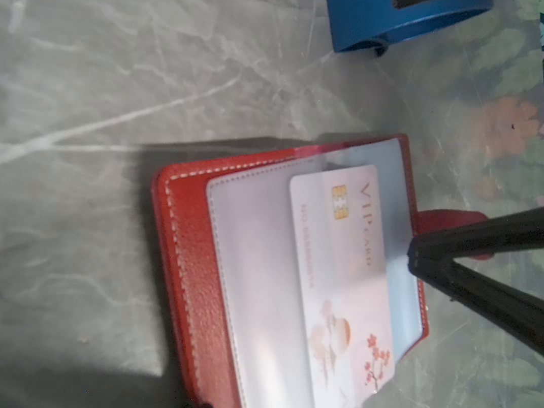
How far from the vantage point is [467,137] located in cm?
28.9

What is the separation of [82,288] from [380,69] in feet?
0.56

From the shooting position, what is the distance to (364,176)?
15.2 cm

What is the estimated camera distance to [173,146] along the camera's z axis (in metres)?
0.09

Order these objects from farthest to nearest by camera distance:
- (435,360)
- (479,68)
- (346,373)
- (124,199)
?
(479,68) → (435,360) → (346,373) → (124,199)

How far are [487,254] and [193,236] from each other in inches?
4.70

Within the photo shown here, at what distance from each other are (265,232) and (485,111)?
0.29m

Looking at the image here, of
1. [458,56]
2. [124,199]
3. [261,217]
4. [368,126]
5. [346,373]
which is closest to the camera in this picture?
[124,199]

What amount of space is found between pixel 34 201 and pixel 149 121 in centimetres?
3.5

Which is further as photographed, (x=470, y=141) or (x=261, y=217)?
(x=470, y=141)

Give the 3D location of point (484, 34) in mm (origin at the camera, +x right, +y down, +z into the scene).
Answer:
(173, -132, 337)

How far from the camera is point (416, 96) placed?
0.22 m

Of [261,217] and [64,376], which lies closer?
[64,376]

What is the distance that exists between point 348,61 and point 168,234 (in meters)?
0.12

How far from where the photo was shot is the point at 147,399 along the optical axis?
0.270 ft

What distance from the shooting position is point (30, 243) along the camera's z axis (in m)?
0.06

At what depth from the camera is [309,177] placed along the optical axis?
0.407ft

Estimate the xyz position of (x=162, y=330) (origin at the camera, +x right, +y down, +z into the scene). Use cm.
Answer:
(-3.0, 3.2, 8.7)

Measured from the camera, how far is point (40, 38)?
6.9cm

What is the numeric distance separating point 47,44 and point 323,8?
0.12m

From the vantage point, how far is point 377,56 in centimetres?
18.7

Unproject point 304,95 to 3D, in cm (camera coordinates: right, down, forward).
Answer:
(1.1, -3.9, 13.9)
